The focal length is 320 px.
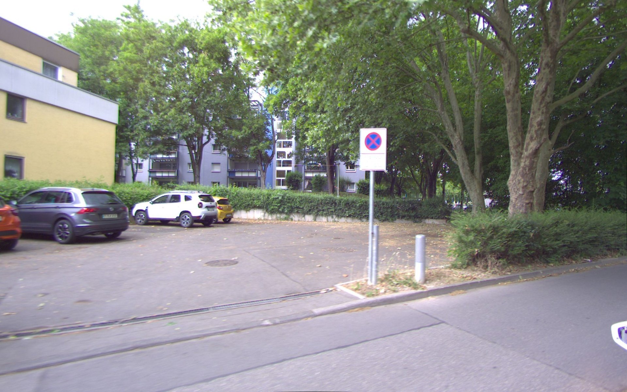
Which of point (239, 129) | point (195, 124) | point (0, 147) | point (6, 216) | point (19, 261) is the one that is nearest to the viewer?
point (19, 261)

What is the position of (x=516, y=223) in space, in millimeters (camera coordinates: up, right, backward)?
(-508, 4130, -6633)

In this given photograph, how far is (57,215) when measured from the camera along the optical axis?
9541mm

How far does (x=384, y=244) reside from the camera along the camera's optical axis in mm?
9721

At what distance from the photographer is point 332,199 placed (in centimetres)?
2092

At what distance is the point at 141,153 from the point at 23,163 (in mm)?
11078

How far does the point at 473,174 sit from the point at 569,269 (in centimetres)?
893

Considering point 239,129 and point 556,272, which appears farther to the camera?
point 239,129

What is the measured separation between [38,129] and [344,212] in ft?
55.0

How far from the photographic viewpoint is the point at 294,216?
21.7 metres

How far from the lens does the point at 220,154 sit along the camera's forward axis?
47.3 meters

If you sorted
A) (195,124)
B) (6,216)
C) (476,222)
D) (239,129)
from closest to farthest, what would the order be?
1. (476,222)
2. (6,216)
3. (195,124)
4. (239,129)

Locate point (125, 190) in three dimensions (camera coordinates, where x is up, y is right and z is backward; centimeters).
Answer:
(39, -979, -1653)

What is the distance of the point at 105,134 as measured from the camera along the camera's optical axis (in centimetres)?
1940

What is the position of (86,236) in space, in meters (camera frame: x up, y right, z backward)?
(-1.23, -7.76, -10.87)

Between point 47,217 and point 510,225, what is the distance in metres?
12.4

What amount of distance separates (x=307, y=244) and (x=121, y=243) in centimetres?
548

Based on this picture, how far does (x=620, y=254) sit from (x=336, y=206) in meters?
14.1

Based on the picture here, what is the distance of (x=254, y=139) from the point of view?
28484 mm

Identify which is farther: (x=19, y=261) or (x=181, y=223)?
(x=181, y=223)

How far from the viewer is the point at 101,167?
19176 mm

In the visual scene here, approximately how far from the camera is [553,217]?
26.3 ft

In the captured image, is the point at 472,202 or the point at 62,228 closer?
the point at 62,228
